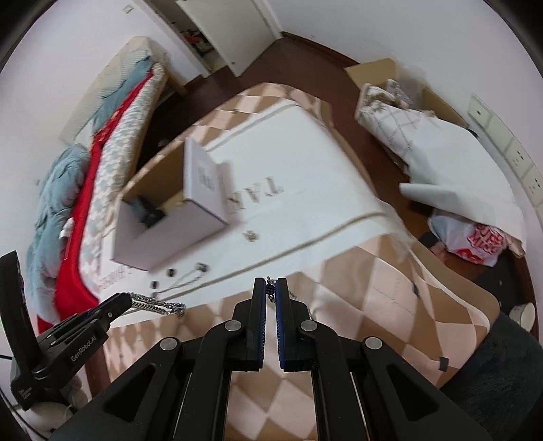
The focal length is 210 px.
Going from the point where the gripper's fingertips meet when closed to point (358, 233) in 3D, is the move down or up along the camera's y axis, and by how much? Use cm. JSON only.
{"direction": "up", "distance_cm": 3.4}

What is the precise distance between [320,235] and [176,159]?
0.770ft

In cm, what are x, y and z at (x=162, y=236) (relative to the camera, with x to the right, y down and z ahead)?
(-13.4, 0.7, 23.6)

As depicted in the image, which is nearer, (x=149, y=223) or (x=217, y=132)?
(x=149, y=223)

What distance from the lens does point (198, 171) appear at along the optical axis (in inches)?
9.41

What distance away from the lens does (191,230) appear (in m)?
0.246

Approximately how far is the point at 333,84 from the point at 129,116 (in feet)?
3.765

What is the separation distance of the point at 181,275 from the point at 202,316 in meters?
0.068

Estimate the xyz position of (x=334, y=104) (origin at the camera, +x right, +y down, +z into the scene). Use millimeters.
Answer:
(316, -623, 867)

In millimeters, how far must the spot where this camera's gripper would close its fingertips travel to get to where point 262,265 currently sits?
94

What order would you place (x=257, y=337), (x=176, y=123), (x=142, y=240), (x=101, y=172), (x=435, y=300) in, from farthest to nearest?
(x=176, y=123)
(x=101, y=172)
(x=142, y=240)
(x=435, y=300)
(x=257, y=337)

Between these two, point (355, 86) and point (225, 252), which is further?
point (355, 86)

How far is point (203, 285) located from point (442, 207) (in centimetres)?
56.2

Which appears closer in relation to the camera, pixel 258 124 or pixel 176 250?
pixel 176 250

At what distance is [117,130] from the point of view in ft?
2.527

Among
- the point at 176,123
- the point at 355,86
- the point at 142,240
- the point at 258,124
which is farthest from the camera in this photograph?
the point at 176,123

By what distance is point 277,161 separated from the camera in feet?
0.870

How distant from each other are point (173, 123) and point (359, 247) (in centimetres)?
189.1

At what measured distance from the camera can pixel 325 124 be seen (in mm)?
384

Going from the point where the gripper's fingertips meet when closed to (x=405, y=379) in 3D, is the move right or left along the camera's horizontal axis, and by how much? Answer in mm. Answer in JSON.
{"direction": "right", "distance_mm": 40}

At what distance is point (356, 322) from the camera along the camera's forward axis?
16.2 centimetres

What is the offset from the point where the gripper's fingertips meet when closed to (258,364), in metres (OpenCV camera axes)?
(-0.005, 0.009, -0.069)

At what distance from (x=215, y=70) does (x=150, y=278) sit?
7.640 ft

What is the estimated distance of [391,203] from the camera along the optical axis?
604 millimetres

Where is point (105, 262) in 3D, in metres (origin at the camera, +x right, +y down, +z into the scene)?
(-0.411, 0.079, 0.398)

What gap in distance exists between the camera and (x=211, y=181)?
264 mm

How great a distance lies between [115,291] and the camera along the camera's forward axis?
335 mm
